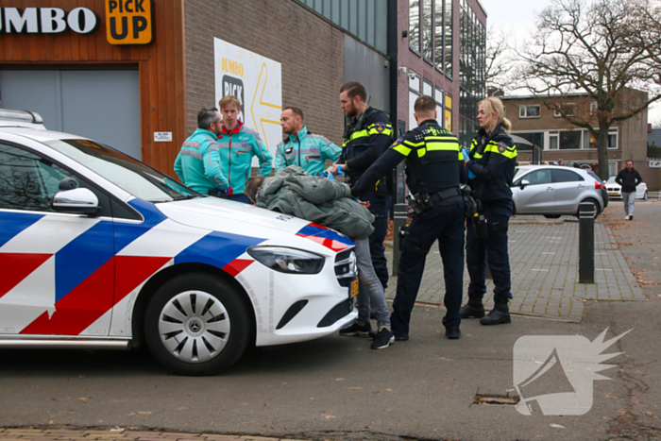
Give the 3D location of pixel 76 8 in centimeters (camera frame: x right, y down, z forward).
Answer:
(-348, -289, 908)

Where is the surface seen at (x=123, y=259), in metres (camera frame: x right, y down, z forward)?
(-1.33, 0.25, 4.26)

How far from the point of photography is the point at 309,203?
4.92 metres

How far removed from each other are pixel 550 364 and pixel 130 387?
284 cm

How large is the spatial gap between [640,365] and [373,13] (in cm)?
1453

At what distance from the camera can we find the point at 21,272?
4.27 meters

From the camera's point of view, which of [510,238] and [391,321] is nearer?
[391,321]

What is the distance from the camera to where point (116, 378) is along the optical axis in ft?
14.4

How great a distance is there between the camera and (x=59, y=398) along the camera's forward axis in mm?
3943

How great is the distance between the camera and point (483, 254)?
20.8ft

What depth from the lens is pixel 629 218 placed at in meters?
20.8

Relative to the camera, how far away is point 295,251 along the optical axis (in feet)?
14.2

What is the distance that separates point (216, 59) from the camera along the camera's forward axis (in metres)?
10.1

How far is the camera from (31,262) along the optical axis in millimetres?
4270

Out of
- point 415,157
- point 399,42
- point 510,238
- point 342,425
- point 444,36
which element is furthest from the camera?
point 444,36

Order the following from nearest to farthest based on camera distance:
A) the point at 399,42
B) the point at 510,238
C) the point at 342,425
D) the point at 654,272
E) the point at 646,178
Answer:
the point at 342,425
the point at 654,272
the point at 510,238
the point at 399,42
the point at 646,178

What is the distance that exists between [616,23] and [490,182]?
37.2m

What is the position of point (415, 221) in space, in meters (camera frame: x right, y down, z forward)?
(0.69, 0.01, 5.34)

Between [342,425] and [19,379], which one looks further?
[19,379]

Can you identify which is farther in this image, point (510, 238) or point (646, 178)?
point (646, 178)

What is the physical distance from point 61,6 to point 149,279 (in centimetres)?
643

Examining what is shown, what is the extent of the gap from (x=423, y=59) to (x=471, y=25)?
10424mm

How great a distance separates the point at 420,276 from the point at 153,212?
7.20 ft
